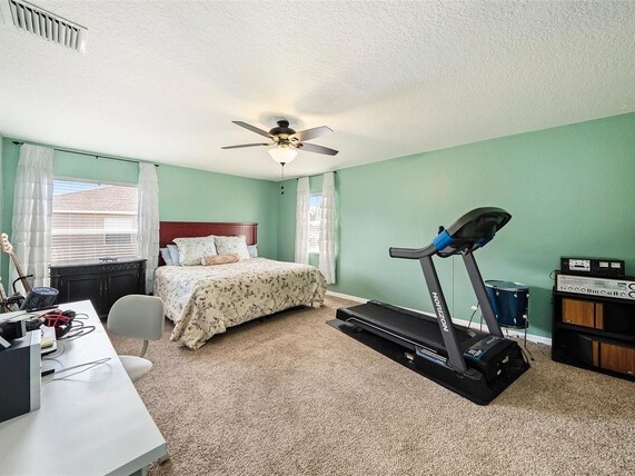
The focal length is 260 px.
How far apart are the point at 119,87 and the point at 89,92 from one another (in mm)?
322

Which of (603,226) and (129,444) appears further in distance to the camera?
(603,226)

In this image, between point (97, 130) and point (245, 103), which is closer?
point (245, 103)

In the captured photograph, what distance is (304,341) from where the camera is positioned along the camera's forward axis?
9.56 feet

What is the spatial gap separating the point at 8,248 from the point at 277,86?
3054 millimetres

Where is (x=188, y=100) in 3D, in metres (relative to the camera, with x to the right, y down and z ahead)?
(-1.09, -1.17, 2.31)

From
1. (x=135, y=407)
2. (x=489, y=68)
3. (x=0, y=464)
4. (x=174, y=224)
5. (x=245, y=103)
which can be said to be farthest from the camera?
(x=174, y=224)

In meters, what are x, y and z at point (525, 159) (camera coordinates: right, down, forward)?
(2.35, -0.88, 2.83)

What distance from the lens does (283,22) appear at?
143 cm

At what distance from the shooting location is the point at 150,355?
263 centimetres

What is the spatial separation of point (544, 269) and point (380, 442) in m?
2.57

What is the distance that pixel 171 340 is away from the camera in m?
2.90

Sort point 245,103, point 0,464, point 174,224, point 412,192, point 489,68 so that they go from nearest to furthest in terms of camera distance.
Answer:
point 0,464
point 489,68
point 245,103
point 412,192
point 174,224

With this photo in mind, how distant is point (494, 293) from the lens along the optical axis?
2629 mm

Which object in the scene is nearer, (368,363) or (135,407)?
(135,407)

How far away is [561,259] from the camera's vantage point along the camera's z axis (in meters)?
2.42

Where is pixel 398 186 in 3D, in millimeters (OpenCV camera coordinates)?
(1254, -787, 3944)

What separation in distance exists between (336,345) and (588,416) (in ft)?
6.50

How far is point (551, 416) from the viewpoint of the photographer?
1679mm

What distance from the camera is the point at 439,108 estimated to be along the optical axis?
2335 mm

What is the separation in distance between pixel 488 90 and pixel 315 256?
385 centimetres

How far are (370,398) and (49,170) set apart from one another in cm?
461

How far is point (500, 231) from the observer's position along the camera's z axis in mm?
2983
